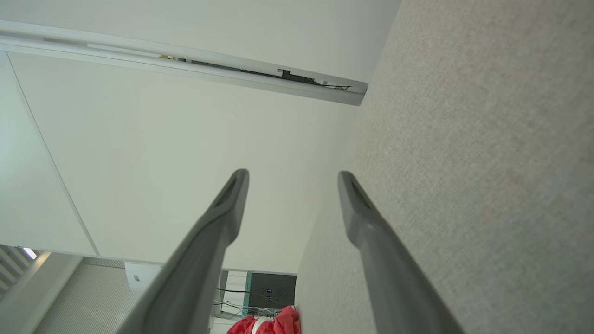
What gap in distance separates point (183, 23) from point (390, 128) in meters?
0.59

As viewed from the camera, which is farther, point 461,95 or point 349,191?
point 461,95

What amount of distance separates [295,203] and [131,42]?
724mm

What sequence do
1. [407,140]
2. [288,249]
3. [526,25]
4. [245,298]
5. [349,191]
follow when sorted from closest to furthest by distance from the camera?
[349,191]
[526,25]
[407,140]
[288,249]
[245,298]

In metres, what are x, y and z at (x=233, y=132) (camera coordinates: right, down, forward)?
(-0.203, -0.104, 0.735)

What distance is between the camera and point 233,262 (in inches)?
45.42

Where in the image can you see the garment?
[271, 325]

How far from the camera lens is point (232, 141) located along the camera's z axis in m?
0.75

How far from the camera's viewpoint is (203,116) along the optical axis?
0.70 m

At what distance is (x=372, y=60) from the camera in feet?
2.01

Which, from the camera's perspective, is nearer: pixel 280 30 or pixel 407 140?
pixel 407 140

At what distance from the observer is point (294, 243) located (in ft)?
3.52

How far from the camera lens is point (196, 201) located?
0.91 meters

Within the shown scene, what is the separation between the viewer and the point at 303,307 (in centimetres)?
52.0

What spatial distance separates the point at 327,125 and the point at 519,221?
0.63 m

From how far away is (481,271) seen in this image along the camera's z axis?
130 millimetres

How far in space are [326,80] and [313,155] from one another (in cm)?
25.1

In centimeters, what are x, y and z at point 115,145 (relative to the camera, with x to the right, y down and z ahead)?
(-61.0, -6.6, 75.8)
